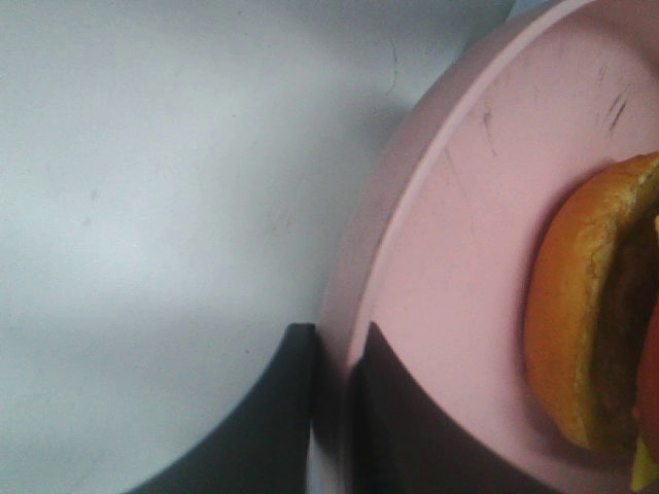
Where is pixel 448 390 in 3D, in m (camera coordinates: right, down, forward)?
(0.034, 0.047, 0.148)

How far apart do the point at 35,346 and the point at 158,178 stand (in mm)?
76

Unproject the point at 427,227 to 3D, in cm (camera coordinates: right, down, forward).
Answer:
(2.6, 0.0, 13.6)

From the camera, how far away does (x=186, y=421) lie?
23.4 centimetres

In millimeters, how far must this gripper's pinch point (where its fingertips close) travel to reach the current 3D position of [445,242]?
46

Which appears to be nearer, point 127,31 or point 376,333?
point 376,333

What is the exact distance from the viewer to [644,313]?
143 millimetres

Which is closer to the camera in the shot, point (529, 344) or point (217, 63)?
point (529, 344)

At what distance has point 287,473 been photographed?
0.06 metres

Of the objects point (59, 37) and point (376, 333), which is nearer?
point (376, 333)

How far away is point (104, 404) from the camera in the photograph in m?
0.21

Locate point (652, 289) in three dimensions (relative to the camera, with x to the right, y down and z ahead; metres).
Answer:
(0.088, 0.017, 0.142)

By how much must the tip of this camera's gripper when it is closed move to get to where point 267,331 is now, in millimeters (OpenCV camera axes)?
(-31, 20, 130)

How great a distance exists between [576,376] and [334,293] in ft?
0.28

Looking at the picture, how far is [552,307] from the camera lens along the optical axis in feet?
0.51

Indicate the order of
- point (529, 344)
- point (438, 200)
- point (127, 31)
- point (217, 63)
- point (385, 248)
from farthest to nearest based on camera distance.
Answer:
point (217, 63) → point (127, 31) → point (529, 344) → point (438, 200) → point (385, 248)

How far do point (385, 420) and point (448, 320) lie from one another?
0.241 ft

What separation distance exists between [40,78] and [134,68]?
0.102 feet

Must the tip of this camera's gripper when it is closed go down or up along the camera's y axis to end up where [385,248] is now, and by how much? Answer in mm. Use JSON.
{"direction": "up", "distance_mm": 27}

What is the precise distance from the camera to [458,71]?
0.359 ft

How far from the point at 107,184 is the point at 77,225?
1.8cm

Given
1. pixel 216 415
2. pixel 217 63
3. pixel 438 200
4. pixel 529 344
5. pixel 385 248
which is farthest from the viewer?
pixel 216 415

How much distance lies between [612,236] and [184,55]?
0.529 ft

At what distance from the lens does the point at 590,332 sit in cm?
14.7

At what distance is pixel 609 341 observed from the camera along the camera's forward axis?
148 mm

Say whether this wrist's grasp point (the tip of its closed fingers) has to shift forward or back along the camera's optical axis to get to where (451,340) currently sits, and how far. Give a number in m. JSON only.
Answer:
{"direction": "forward", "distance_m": 0.027}

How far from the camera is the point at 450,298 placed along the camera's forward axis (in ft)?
0.48
